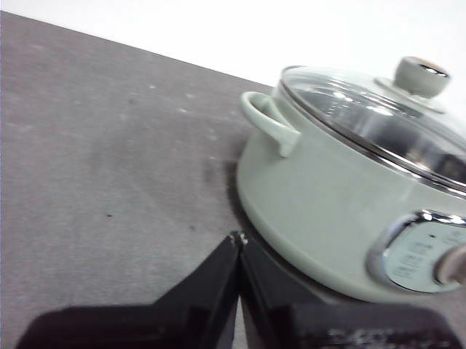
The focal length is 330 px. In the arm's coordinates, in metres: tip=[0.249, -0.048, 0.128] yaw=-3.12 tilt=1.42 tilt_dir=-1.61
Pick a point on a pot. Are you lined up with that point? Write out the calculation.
Pot: at (352, 167)
Going straight down, the gripper lands: below the image
Offset right in the image ≈ 0.085 m
Offset up in the image ≈ 0.106 m
Image right, in the arm's axes = (cos(yaw), sin(yaw)) = (cos(-3.12), sin(-3.12)) = (-1.000, -0.022)
Image up, in the arm's axes = (-sin(yaw), cos(yaw)) = (0.022, -1.000)
Move = offset right * image right + offset up * image up = 0.085 * (-1.000, -0.022) + 0.106 * (0.022, -1.000) = (-0.083, -0.108) m
New position = tip + move = (0.249, -0.048) + (-0.083, -0.108) = (0.166, -0.156) m
Distance to move = sqrt((-0.083)^2 + (-0.108)^2) = 0.136 m
Lined up (within 0.02 m)? 0.136 >= 0.02, so no
